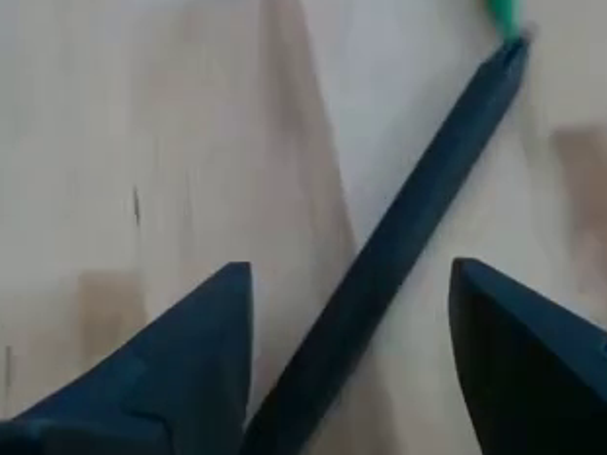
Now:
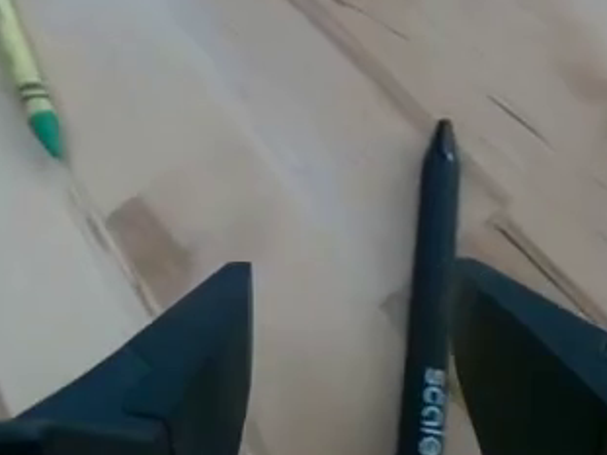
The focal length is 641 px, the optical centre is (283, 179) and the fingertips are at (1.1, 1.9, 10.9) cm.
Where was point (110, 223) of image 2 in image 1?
[555, 140]
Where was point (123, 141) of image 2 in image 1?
[596, 55]
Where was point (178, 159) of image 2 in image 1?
out of view
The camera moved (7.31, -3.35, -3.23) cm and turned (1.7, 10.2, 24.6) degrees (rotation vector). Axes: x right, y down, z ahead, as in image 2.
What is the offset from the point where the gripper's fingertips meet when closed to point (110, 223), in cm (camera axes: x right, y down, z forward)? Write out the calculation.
Same point in image 1: (555, 140)
Lens distortion: small
Corrected for the turn = (555, 140) rotated by (-1.7, -10.2, -24.6) degrees = (397, 80)
Shift in x = 397 − 110 = 287 px
Pixels from centre = 397 − 283 = 114 px
Depth = (focal length × move right − pixels from centre × move ahead) ÷ shift = (641 × 7.31 − 114 × (-3.23)) ÷ 287 = (4685.71 − (-368.22)) ÷ 287 = 5053.93 ÷ 287 = 17.6 cm
Right of the camera = (x − centre x) × depth ÷ focal length = (110 − 283) × 17.6 ÷ 641 = -4.8 cm
Down from the camera = (y − centre y) × depth ÷ focal length = (223 − 179) × 17.6 ÷ 641 = 1.2 cm
Offset = (right, down, depth) − fingertips = (-4.8, 1.2, 17.6) − (1.1, 1.9, 10.9) = (-5.9, -0.7, 6.7) cm
Between the fingers? no
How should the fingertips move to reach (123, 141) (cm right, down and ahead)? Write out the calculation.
Same point in image 1: (596, 55)
Lens distortion: small
Corrected for the turn = (596, 55) rotated by (-1.7, -10.2, -24.6) degrees = (397, -7)
Shift in x = 397 − 123 = 274 px
Pixels from centre = 397 − 283 = 114 px
Depth = (focal length × move right − pixels from centre × move ahead) ÷ shift = (641 × 7.31 − 114 × (-3.23)) ÷ 274 = (4685.71 − (-368.22)) ÷ 274 = 5053.93 ÷ 274 = 18.4 cm
Right of the camera = (x − centre x) × depth ÷ focal length = (123 − 283) × 18.4 ÷ 641 = -4.6 cm
Down from the camera = (y − centre y) × depth ÷ focal length = (141 − 179) × 18.4 ÷ 641 = -1.1 cm
Offset = (right, down, depth) − fingertips = (-4.6, -1.1, 18.4) − (1.1, 1.9, 10.9) = (-5.7, -3.0, 7.5) cm
Between the fingers? no
